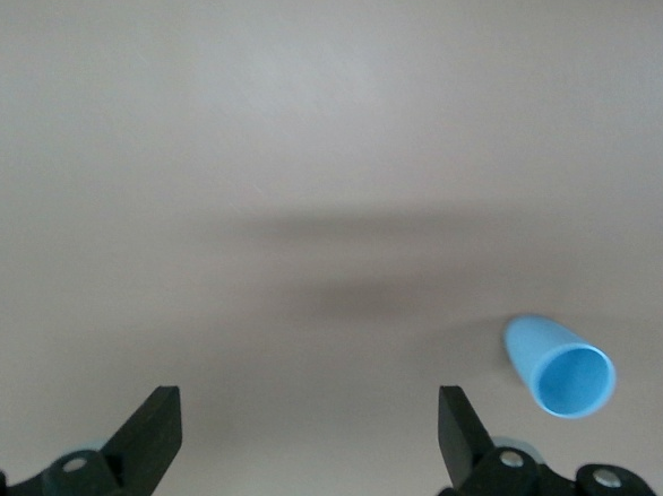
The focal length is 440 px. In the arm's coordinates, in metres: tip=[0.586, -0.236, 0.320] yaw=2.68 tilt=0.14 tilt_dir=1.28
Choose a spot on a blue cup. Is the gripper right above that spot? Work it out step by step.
Blue cup: at (569, 376)
Where the gripper would land: (321, 217)
Offset right in the image ≈ 0.259 m
Offset up in the image ≈ -0.164 m
Image right, in the arm's axes = (cos(yaw), sin(yaw)) = (cos(2.68), sin(2.68)) = (-0.895, 0.445)
Image up, in the arm's axes = (-sin(yaw), cos(yaw)) = (-0.445, -0.895)
Move = offset right × image right + offset up × image up = 0.259 × (-0.895, 0.445) + (-0.164) × (-0.445, -0.895) = (-0.159, 0.262) m
New position = tip + move = (0.586, -0.236) + (-0.159, 0.262) = (0.427, 0.026) m
Distance to move = √((-0.159)² + 0.262²) = 0.306 m
Lined up (within 0.02 m)? 0.306 ≥ 0.02, so no
